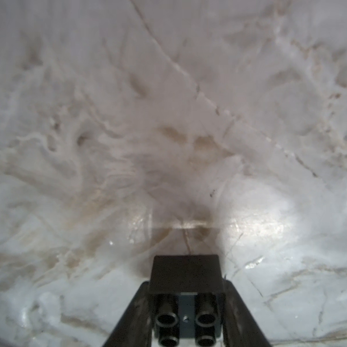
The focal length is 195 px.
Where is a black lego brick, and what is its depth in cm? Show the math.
Position in the image: (186, 272)
Edge pixels: (151, 275), (220, 273)
Span in pixels = √((220 - 151)² + (275 - 273)²) = 69 px
Actual span ≈ 3.0 cm
Depth = focal length × actual span / span in pixels = 195 × 3.0 / 69 = 8.5 cm
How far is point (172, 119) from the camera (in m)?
0.07
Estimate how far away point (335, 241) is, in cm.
9.3
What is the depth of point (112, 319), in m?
0.12
